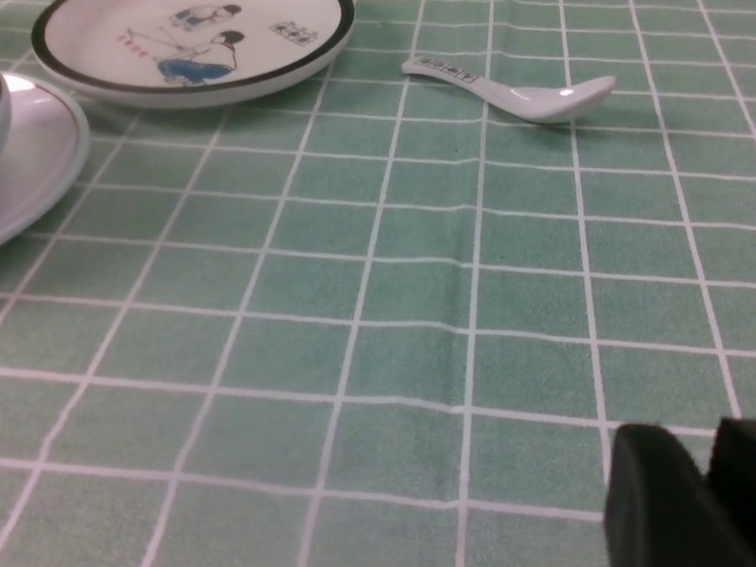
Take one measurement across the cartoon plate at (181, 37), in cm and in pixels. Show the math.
Actual size ≈ 18.3 cm
Edge pixels: (32, 38), (348, 38)
Apparent size = 348 - 32 = 316 px
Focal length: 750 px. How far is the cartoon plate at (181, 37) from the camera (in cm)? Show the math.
Distance = focal length × actual size / apparent size = 750 × 18.3 / 316 = 43.4 cm
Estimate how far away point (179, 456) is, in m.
0.262
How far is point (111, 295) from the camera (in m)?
0.319
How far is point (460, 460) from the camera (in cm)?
26.2
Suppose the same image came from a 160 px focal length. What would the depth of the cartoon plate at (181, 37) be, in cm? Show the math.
Distance = focal length × actual size / apparent size = 160 × 18.3 / 316 = 9.3 cm
